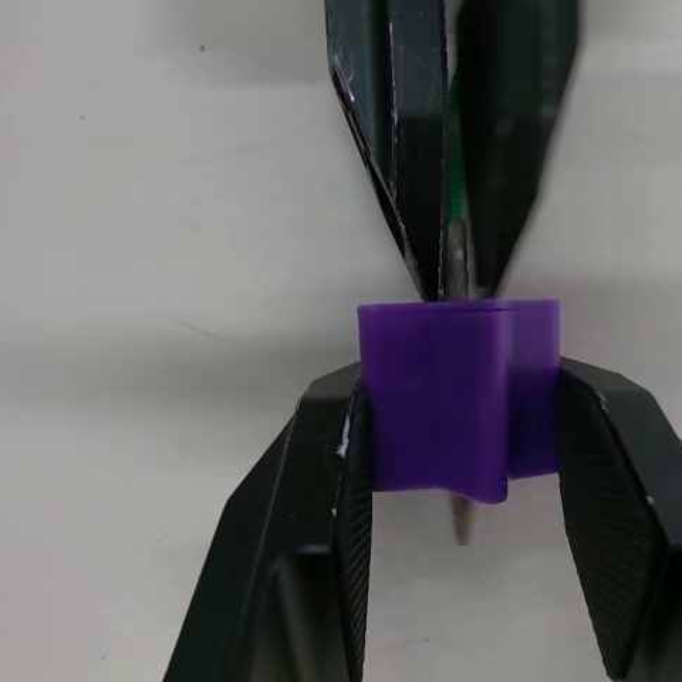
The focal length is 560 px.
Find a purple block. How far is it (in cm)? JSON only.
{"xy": [458, 372], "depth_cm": 8.1}
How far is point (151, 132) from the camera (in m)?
0.10
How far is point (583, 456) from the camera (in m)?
0.07
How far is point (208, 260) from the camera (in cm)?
10.4
